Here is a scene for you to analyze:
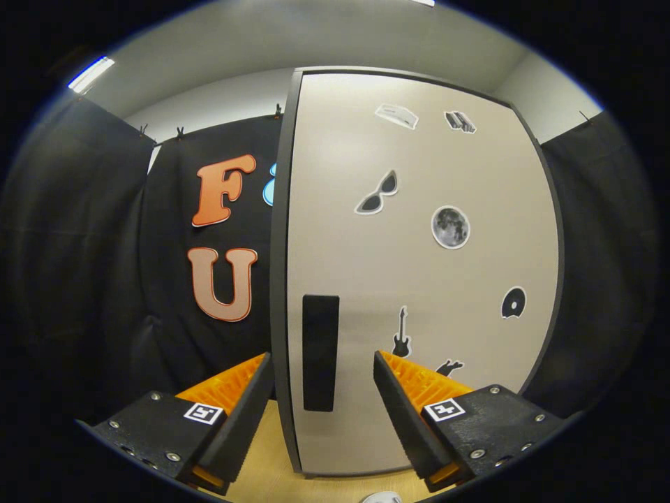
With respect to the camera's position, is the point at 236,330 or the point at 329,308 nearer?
the point at 329,308

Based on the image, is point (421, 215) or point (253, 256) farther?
point (253, 256)

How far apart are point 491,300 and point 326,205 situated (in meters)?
0.213

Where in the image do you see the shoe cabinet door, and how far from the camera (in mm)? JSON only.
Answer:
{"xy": [424, 279], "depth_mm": 210}

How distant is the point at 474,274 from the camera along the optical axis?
0.683ft

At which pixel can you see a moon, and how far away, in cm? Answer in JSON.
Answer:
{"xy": [450, 227], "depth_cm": 21.3}

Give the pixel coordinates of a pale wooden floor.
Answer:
[266,468]

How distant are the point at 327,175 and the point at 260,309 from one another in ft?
2.542

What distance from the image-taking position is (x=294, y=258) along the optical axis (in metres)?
0.213

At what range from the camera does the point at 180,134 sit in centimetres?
101.0

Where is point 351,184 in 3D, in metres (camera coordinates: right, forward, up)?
(0.017, 0.218, 0.077)

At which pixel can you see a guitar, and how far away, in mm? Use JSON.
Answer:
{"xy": [400, 333], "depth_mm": 207}

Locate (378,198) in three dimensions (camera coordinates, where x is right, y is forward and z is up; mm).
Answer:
(43, 217, 59)

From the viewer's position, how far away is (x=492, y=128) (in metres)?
0.219

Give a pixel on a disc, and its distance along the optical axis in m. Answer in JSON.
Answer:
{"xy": [513, 302], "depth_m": 0.200}

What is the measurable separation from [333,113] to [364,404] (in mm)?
384

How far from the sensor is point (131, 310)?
76.6 centimetres

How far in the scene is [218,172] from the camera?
927 mm

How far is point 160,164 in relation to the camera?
964 mm

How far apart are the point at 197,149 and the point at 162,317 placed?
104.3 cm

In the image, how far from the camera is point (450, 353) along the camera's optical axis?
20.2 cm
